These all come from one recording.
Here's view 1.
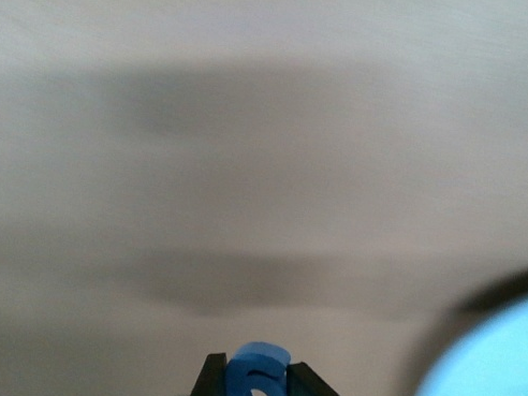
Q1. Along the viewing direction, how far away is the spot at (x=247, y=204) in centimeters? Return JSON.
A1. {"answer_cm": 22.0}

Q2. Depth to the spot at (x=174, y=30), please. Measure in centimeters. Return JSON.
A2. {"answer_cm": 19.9}

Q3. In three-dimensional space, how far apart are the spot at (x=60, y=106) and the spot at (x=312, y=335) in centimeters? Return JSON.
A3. {"answer_cm": 18.3}

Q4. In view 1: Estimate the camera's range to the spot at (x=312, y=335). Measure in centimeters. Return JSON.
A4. {"answer_cm": 24.0}

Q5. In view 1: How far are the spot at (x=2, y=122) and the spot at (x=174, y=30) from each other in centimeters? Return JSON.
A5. {"answer_cm": 10.5}

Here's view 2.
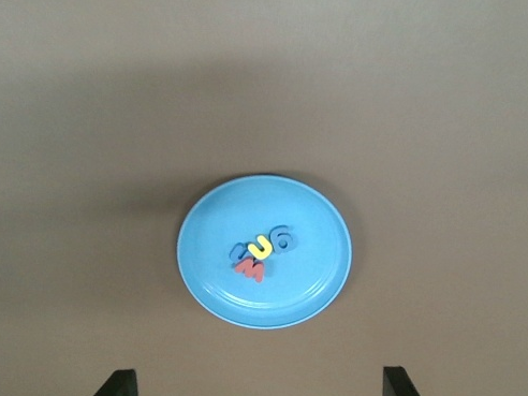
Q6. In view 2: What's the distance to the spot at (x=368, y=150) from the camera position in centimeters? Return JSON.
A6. {"answer_cm": 45.4}

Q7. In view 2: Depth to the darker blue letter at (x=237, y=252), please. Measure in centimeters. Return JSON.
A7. {"answer_cm": 49.5}

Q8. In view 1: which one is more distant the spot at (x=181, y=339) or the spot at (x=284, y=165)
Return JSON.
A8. {"answer": "spot at (x=181, y=339)"}

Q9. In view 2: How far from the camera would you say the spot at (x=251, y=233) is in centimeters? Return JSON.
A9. {"answer_cm": 48.8}

